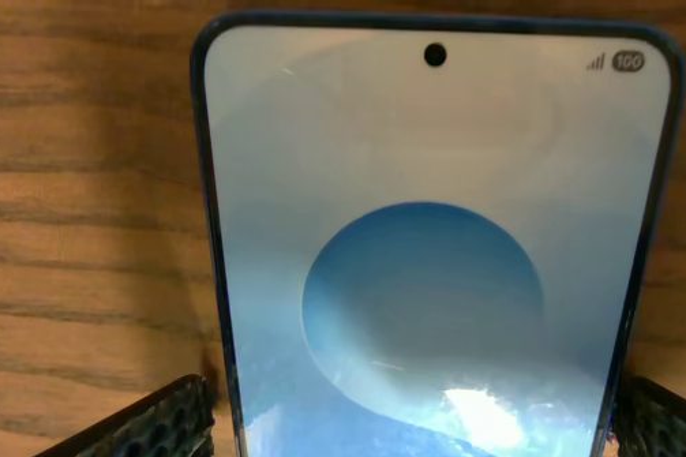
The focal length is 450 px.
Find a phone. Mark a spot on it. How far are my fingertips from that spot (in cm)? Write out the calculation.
Where the fingertips would meet: pixel (405, 403), depth ≈ 9.5 cm
Phone: pixel (435, 149), depth ≈ 7.0 cm
Forward = object depth − fingertip depth = 7.0 − 9.5 = -2.5 cm
Right of the fingertips ≈ 0.5 cm
Down from the fingertips ≈ -4.9 cm
Total distance = √(forward² + right² + down²) = √((-2.5)² + 0.5² + (-4.9)²) = 5.5 cm
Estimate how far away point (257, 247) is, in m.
0.076
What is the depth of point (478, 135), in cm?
6.9
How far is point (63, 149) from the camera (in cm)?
7.9
